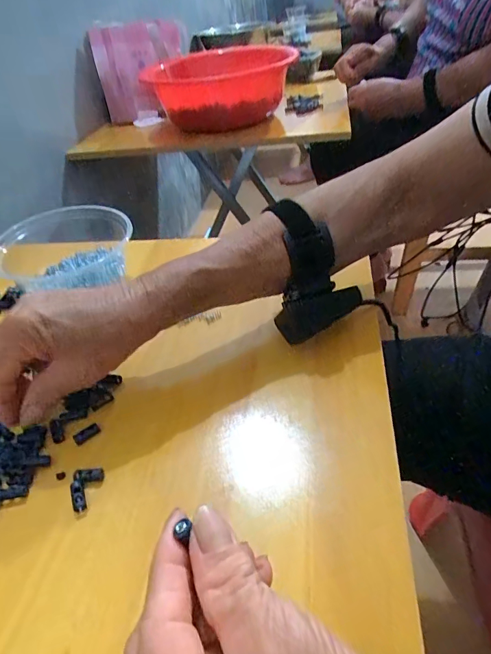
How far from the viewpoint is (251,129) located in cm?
87.1

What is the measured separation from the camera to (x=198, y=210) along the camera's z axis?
1692 mm

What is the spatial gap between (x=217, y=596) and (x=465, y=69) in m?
0.861

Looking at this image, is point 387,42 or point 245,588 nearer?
point 245,588

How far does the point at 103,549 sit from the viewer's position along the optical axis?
0.239 m

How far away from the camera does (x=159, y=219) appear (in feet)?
5.038

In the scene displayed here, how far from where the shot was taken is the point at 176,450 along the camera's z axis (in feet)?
0.931

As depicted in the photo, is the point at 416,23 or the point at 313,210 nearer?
the point at 313,210

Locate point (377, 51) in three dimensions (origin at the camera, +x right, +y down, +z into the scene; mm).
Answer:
(287, -598, 882)

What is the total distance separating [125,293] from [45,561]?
16.9 cm

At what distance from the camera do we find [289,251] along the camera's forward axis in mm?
312

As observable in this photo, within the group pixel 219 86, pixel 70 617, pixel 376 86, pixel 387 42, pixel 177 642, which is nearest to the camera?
pixel 177 642

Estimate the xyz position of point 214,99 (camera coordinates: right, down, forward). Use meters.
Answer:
(-0.058, -0.421, 0.752)

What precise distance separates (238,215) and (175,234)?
557 mm

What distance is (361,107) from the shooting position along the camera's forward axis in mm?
800

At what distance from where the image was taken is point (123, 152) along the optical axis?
2.915 ft

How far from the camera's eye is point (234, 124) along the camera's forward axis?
840 mm

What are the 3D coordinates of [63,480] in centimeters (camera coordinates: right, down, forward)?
(-12.2, 10.3, 27.1)

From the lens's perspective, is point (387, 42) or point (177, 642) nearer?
point (177, 642)

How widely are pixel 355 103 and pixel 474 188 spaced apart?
62.6 cm

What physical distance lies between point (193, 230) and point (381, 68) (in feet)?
3.201

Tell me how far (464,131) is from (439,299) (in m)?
0.957

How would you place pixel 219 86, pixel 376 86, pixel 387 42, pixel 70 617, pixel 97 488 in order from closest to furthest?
1. pixel 70 617
2. pixel 97 488
3. pixel 219 86
4. pixel 376 86
5. pixel 387 42
